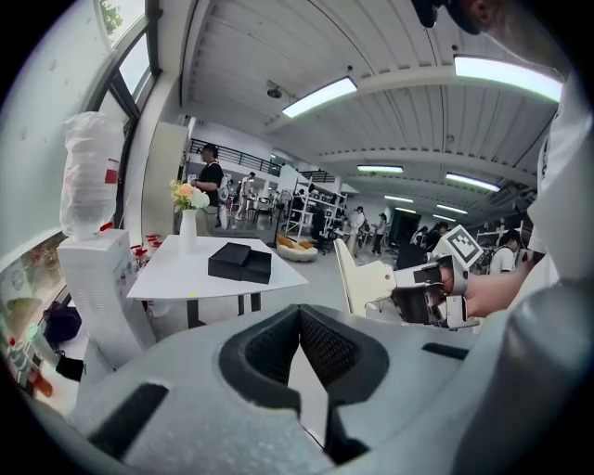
3D dist point <355, 309> to point <209, 280> = 0.53 m.
point <377, 214> distance from viewpoint = 5.15 m.
camera depth of point <209, 280> = 0.49 m.
point <401, 206> depth value = 4.81 m.
